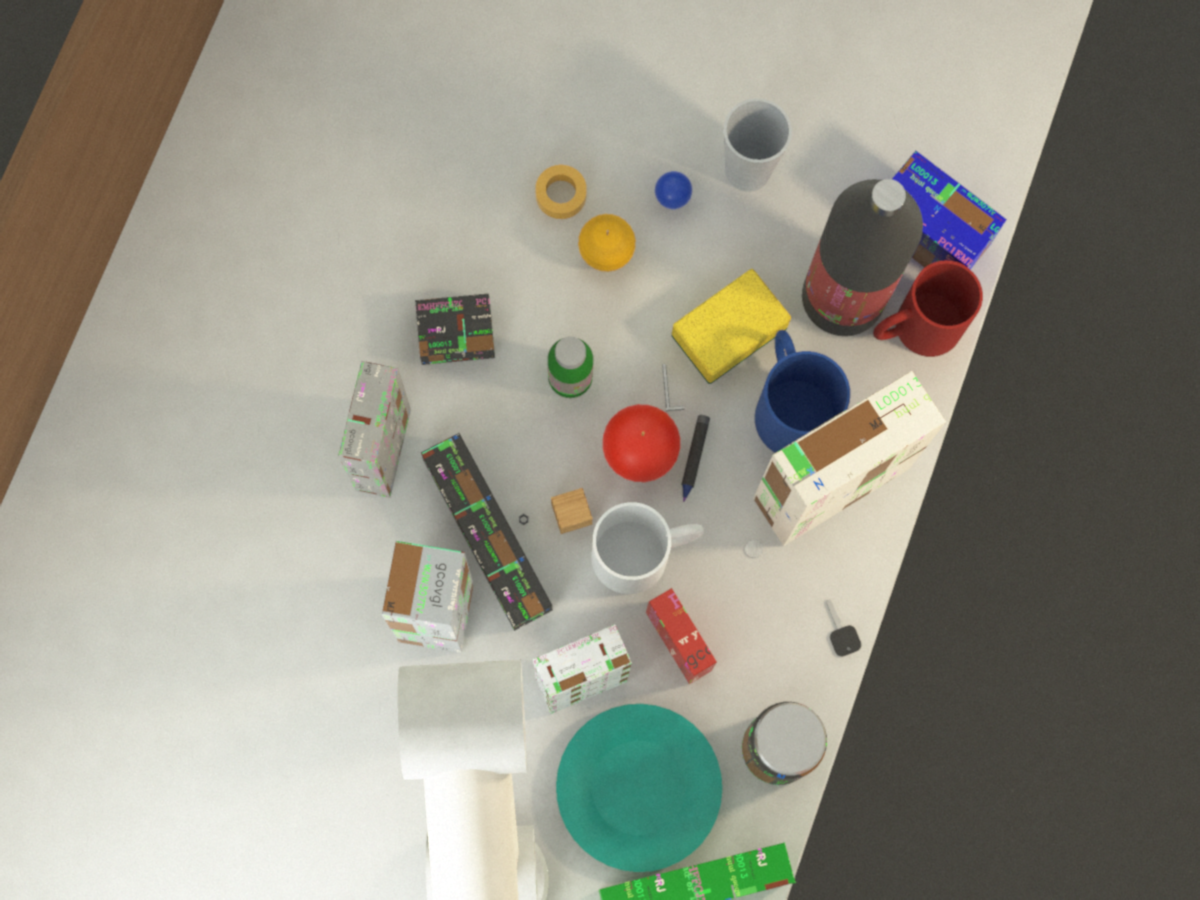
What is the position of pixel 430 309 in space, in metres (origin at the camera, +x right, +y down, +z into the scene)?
(-0.174, -0.144, 2.116)

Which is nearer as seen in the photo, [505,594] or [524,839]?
[524,839]

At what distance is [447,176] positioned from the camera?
2.180 metres

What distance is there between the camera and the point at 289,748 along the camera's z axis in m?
2.046

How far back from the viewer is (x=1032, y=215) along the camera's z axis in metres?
3.176

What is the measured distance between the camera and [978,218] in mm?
2094

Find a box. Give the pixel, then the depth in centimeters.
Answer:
(487, 531), 205.7 centimeters

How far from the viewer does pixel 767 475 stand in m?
1.980

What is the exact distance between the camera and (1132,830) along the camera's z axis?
2972 mm

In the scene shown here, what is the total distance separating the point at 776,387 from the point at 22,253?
760 mm

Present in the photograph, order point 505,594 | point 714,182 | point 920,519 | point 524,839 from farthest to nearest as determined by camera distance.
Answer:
1. point 920,519
2. point 714,182
3. point 505,594
4. point 524,839

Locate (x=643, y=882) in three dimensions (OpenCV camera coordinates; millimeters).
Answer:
(41, 406, 1935)

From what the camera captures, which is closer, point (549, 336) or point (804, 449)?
point (804, 449)

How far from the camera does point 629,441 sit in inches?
80.59

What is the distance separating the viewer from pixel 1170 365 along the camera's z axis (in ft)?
10.257

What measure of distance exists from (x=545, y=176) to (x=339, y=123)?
0.230 m

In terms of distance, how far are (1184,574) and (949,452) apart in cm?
38.9

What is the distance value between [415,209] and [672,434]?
375 mm
